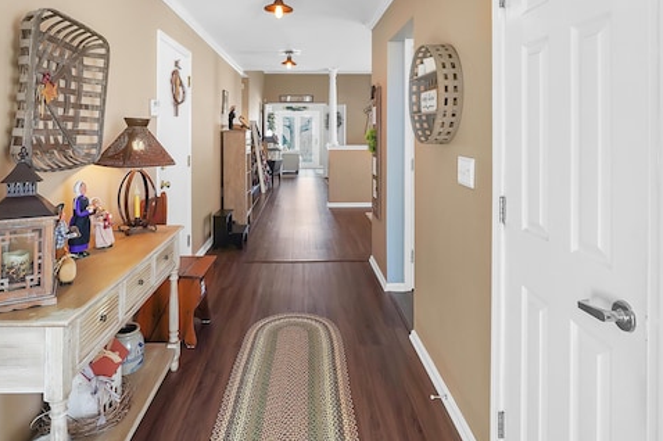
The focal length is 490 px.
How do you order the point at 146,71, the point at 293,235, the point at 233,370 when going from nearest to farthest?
1. the point at 233,370
2. the point at 146,71
3. the point at 293,235

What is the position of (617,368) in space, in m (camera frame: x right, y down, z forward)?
(0.66, 0.34, 1.16)

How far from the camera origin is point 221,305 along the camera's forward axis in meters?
3.91

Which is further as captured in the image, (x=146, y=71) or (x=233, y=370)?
(x=146, y=71)

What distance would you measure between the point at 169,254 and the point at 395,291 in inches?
87.5

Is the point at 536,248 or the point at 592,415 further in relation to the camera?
the point at 536,248

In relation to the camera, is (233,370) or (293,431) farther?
(233,370)

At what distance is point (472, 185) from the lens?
2134mm

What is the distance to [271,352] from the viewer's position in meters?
3.06

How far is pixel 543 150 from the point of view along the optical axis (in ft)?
4.91

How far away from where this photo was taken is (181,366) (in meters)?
2.87

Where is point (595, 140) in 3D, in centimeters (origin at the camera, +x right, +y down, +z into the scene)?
(65, -20, 122)

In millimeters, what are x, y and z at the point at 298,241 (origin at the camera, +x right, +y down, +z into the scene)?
(-418, 269, 6215)

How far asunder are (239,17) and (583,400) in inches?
176

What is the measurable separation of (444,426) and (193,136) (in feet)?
12.5

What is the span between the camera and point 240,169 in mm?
6537

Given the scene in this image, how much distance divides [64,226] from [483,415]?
185 cm

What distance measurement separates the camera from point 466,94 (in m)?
2.18

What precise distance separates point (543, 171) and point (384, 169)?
9.36 ft

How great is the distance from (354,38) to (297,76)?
6.57m

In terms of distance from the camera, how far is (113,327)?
5.96 ft

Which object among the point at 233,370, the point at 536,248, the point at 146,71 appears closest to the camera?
the point at 536,248

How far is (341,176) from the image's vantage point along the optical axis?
9.00m
